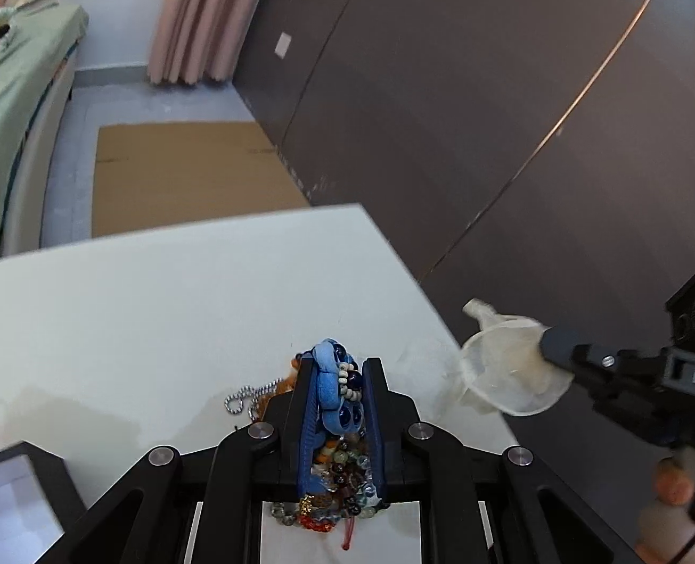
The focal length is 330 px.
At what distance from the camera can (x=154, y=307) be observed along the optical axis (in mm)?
202

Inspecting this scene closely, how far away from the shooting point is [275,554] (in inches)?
5.55

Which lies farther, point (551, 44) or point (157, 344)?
point (551, 44)

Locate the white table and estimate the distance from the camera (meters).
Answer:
(122,316), 0.186 meters

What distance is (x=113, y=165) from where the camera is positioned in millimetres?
792

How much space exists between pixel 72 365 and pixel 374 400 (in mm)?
193

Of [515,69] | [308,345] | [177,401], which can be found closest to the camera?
[177,401]

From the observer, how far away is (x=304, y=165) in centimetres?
103.6

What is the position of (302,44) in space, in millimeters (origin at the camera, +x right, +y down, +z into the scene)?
(-153, -834, 925)

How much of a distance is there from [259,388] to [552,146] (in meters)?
0.589

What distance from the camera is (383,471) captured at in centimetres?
6.6

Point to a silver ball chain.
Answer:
(250, 394)

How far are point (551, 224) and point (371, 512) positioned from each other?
54.5 cm

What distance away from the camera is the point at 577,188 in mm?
450

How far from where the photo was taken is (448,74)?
58.4 centimetres

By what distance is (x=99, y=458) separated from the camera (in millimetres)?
129

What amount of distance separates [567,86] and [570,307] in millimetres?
403

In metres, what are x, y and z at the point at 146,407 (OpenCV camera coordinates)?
(-0.122, 0.077, 0.162)

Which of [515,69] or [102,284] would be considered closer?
[102,284]

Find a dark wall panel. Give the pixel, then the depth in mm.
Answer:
(495, 99), 523 mm
